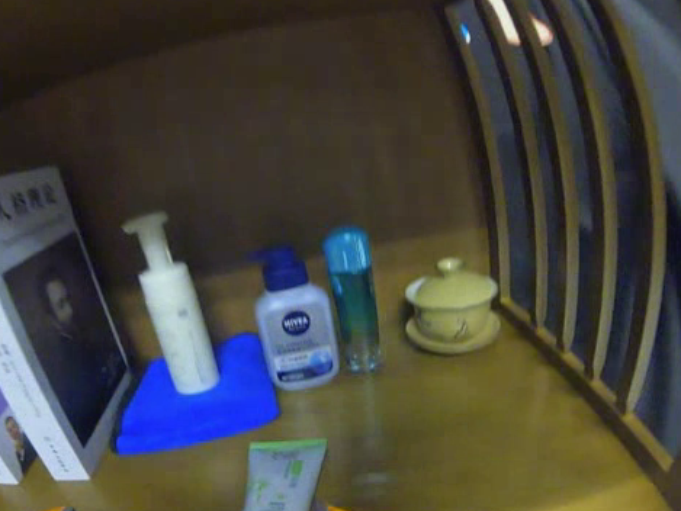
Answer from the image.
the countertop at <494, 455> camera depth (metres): 0.289
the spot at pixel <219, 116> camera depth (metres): 0.434
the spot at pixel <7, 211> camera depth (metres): 0.279
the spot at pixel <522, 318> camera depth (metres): 0.447
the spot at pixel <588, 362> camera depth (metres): 0.327
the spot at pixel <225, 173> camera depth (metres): 0.448
